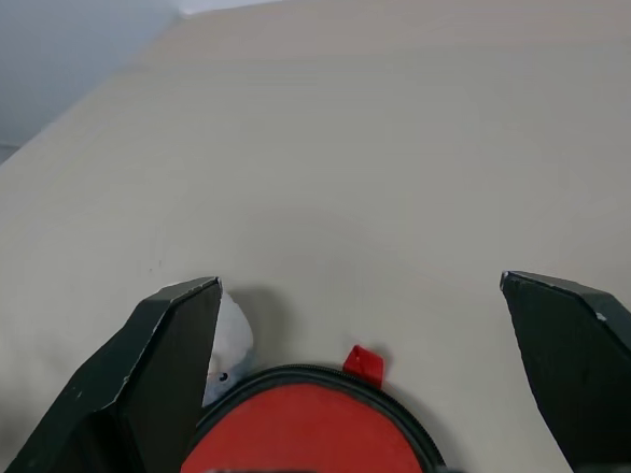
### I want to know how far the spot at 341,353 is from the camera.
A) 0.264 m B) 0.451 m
A) 0.264 m

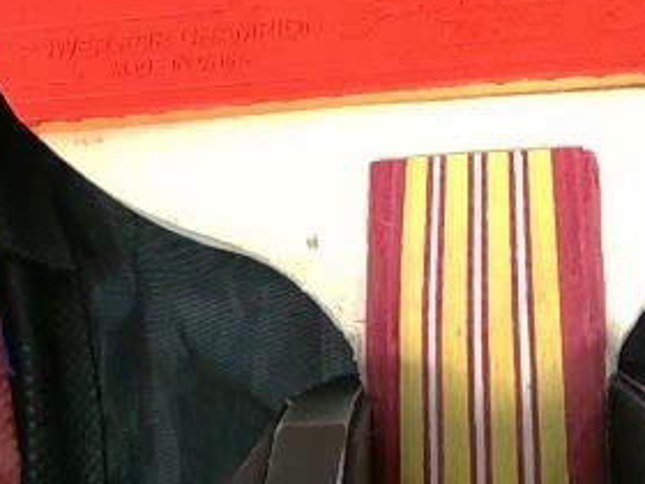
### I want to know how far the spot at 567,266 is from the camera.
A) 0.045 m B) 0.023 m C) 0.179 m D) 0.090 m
D) 0.090 m

